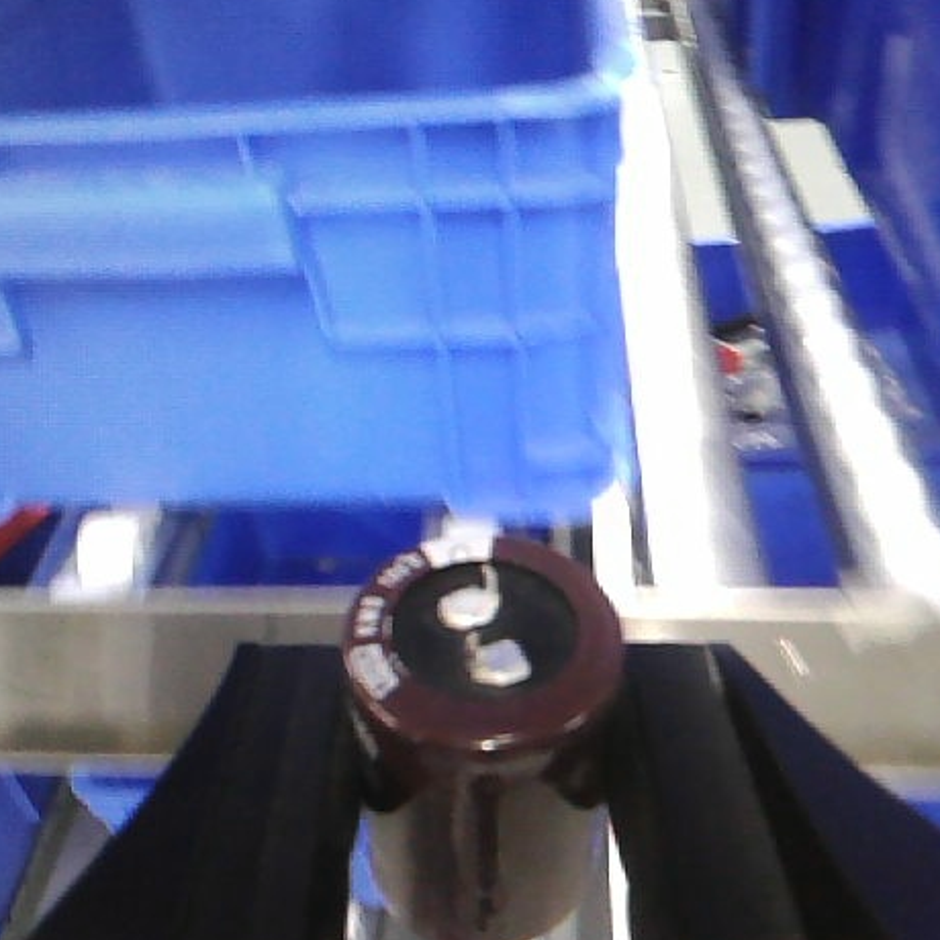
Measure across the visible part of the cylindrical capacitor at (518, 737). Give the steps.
Actual size ≈ 2.2 cm
Edge pixels: (367, 758), (602, 726)
Size in the image = √((602 − 367)² + (758 − 726)²) = 237 px
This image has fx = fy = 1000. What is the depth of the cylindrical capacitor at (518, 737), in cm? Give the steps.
Depth = focal length × actual size / size in the image = 1000 × 2.2 / 237 = 9.3 cm
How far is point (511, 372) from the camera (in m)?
0.371
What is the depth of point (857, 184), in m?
0.623
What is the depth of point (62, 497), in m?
0.411
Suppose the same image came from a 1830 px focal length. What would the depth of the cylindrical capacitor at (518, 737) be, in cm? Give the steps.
Depth = focal length × actual size / size in the image = 1830 × 2.2 / 237 = 17.0 cm
